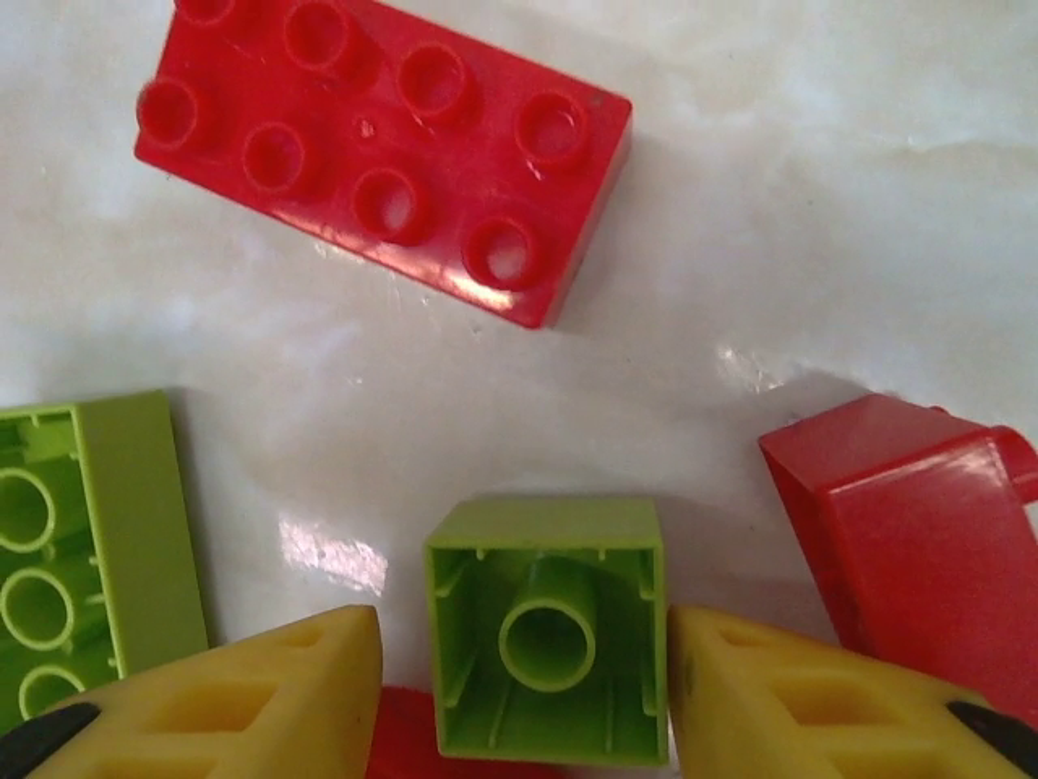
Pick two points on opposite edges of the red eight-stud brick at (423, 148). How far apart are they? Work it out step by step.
Physical span: about 6.4 cm
Edge pixels: (166, 41), (594, 220)
Apparent span = sqrt((594 - 166)^2 + (220 - 41)^2) = 464 px
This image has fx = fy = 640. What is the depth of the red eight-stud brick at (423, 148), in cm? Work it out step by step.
Depth = focal length * physical span / apparent span = 640 * 6.4 / 464 = 8.8 cm
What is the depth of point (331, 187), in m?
0.086
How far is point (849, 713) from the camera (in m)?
0.070
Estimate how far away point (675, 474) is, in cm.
10.3
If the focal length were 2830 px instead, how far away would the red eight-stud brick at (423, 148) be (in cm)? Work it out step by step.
Depth = focal length * physical span / apparent span = 2830 * 6.4 / 464 = 39.0 cm
